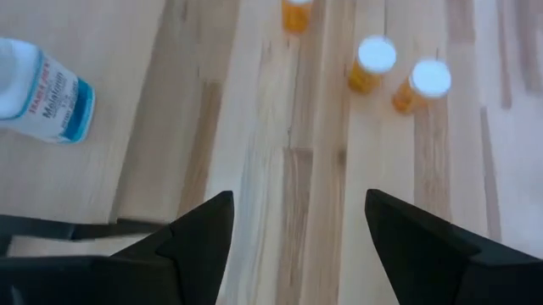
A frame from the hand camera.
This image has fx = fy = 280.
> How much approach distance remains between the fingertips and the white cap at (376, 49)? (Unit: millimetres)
249
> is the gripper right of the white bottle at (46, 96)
Yep
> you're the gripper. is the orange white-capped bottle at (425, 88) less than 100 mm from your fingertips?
Nope
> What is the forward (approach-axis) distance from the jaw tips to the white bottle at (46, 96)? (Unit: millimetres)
76
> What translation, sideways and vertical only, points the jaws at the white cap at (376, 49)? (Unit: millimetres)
right by 109 and up by 63
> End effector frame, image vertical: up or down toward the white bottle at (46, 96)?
up
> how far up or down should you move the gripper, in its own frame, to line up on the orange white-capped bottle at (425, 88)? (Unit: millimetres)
up by 21
